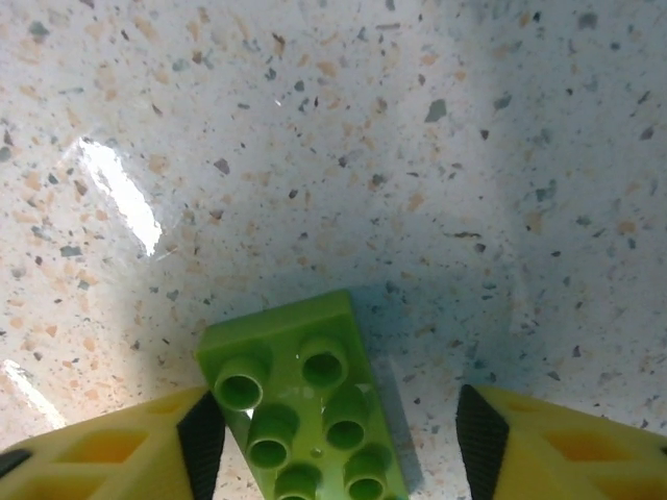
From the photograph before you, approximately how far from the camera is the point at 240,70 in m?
0.069

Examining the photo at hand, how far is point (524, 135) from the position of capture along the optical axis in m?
0.075

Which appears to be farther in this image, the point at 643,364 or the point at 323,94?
the point at 643,364

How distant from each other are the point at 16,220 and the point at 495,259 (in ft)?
0.307

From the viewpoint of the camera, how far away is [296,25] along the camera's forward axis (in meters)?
0.067

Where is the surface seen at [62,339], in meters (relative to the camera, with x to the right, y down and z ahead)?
(-0.058, 0.018, 0.085)

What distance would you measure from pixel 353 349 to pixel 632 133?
66 millimetres

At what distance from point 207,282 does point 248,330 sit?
0.043ft

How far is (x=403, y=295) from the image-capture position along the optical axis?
0.085 meters

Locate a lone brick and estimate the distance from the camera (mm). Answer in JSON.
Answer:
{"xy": [302, 417], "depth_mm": 84}

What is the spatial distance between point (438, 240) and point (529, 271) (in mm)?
21

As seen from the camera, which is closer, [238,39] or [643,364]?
[238,39]

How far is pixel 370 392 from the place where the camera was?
84 millimetres

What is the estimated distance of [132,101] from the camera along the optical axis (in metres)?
0.070

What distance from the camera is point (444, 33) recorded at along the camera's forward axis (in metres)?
0.068

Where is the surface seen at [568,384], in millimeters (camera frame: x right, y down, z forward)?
(55, 31, 95)

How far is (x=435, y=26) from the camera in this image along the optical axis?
68mm
